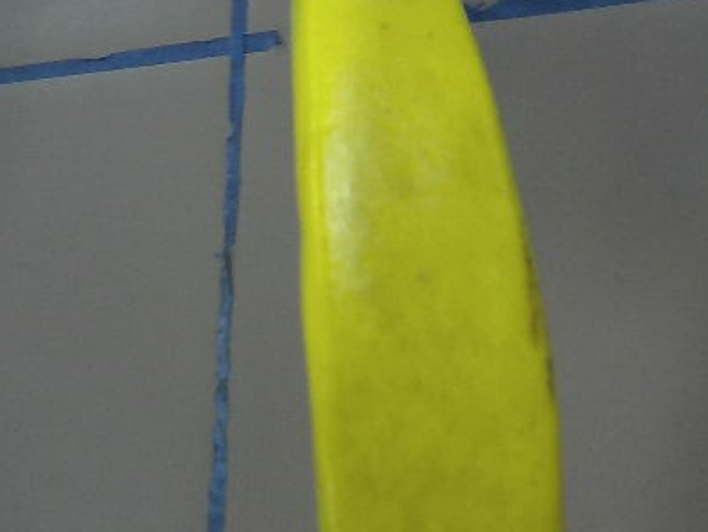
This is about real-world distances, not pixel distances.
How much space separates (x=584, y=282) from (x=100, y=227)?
26.3cm

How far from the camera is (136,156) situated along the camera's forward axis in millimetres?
445

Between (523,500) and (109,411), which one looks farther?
(109,411)

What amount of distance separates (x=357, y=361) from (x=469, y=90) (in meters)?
0.045

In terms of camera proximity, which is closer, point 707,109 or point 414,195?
point 414,195

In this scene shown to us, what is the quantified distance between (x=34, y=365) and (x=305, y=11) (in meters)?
0.385

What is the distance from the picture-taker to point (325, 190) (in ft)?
0.392

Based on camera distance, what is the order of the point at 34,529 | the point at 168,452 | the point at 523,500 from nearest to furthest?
the point at 523,500
the point at 168,452
the point at 34,529

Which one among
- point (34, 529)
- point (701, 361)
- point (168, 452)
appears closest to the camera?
point (701, 361)

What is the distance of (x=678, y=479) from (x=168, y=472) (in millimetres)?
243

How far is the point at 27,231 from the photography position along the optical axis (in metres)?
0.479

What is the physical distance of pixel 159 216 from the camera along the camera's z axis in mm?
436

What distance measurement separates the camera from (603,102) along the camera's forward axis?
33.4 centimetres

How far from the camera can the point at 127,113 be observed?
1.477ft

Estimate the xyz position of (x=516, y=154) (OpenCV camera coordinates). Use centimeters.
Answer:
(6.9, -4.8, 35.0)

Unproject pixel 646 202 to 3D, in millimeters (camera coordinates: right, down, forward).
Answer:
(116, -25, 326)

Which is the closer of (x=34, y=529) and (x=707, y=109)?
(x=707, y=109)

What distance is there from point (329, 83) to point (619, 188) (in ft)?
0.763

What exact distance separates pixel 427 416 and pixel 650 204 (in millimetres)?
243

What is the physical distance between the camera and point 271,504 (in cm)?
39.6

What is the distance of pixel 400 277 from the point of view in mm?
114

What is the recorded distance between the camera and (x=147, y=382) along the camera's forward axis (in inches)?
17.07

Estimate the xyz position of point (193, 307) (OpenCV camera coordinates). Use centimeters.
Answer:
(-8.2, 2.1, 42.2)
